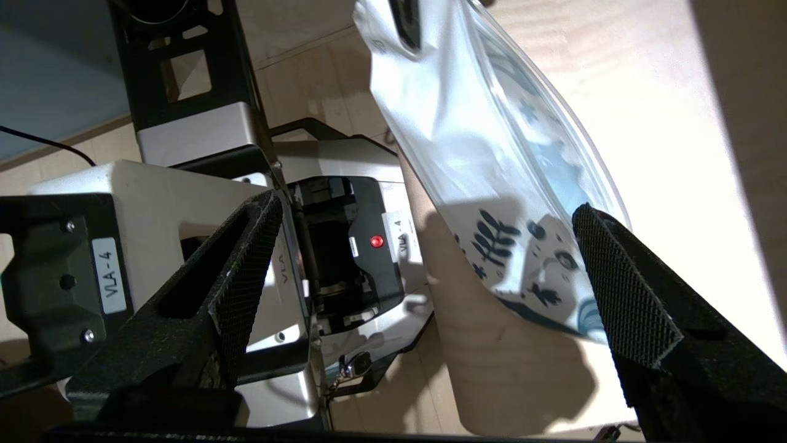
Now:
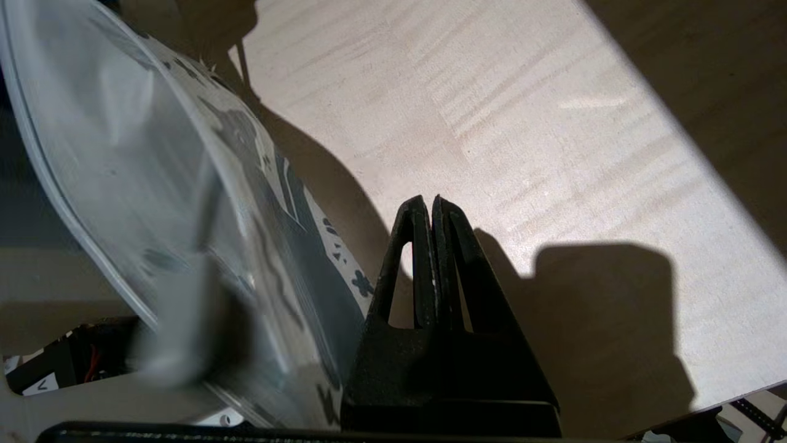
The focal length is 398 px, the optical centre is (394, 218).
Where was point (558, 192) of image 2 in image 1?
[673, 263]
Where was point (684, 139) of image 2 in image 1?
[763, 254]
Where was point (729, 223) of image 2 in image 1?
[771, 313]
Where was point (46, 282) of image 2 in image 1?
[198, 209]
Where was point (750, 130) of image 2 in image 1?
out of view
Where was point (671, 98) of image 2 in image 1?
[764, 225]
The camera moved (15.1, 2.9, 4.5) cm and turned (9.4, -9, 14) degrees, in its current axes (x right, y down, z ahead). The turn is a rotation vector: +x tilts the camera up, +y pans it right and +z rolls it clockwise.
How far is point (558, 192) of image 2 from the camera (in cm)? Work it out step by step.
Same point in image 1: (673, 263)
Lens distortion: small
With the camera's turn undone = (673, 263) rotated by (-9.4, 9, -14) degrees = (797, 252)
Parallax in x = 797 - 558 = 239 px
Pixels from centre = 797 - 394 = 403 px
Depth = (focal length · move right - pixels from centre · move ahead) / parallax = (398 · 15.1 - 403 · 4.5) / 239 = (6009.8 - 1813.5) / 239 = 4196.3 / 239 = 17.6 cm
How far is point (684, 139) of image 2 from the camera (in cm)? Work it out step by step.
Same point in image 1: (763, 254)
Lens distortion: small
With the camera's turn undone = (763, 254) rotated by (-9.4, 9, -14) degrees = (911, 215)
Parallax in x = 911 - 684 = 227 px
Pixels from centre = 911 - 394 = 517 px
Depth = (focal length · move right - pixels from centre · move ahead) / parallax = (398 · 15.1 - 517 · 4.5) / 227 = (6009.8 - 2326.5) / 227 = 3683.3 / 227 = 16.2 cm
